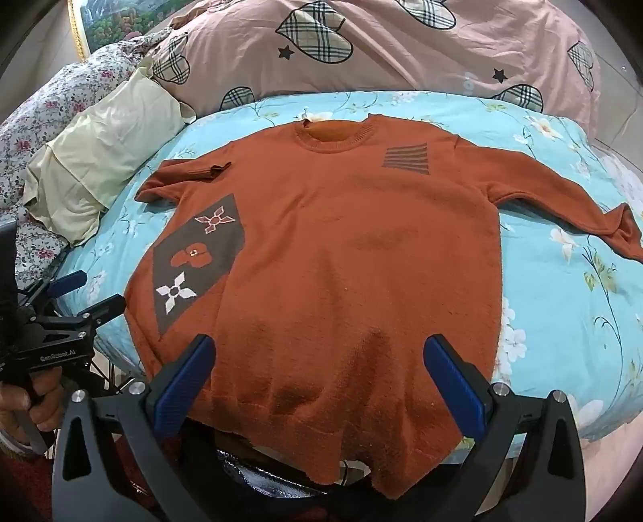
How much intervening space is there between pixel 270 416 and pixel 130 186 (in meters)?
0.675

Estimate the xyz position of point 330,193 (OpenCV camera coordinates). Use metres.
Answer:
(0.016, -0.094, 0.317)

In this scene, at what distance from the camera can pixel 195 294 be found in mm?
257

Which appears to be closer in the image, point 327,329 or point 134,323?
point 327,329

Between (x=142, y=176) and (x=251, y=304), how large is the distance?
594mm

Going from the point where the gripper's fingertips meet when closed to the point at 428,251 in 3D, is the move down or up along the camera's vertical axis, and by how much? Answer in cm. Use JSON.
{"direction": "up", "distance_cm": 4.9}

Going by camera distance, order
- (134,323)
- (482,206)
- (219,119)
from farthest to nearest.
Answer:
(219,119) → (134,323) → (482,206)

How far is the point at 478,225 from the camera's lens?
0.206 meters

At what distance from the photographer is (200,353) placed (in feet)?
0.308

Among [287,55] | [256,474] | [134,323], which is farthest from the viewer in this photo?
[287,55]

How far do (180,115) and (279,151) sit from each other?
0.525 m

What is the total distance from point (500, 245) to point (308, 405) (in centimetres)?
21.5

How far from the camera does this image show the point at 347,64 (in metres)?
0.460

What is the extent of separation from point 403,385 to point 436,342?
0.202 feet

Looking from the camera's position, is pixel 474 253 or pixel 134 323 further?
pixel 134 323

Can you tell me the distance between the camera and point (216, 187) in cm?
39.3

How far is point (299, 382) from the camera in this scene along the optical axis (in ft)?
0.531

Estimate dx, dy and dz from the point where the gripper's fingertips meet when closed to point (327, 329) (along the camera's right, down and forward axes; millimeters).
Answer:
(5, 11, 49)

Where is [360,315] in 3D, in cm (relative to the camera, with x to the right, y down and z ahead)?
(3.0, 3.6, 17.5)

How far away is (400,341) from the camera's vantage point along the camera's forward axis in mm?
158

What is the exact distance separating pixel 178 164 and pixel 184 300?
325mm

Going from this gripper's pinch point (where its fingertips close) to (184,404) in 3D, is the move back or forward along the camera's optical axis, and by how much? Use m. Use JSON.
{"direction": "back", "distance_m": 0.056}

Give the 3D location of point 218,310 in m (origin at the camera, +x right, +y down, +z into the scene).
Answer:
(-0.105, 0.047, 0.242)

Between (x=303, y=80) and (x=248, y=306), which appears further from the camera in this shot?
(x=303, y=80)

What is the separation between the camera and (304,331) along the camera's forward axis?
0.184 meters

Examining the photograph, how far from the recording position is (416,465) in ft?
0.389

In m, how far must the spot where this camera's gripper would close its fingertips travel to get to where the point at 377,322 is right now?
0.055
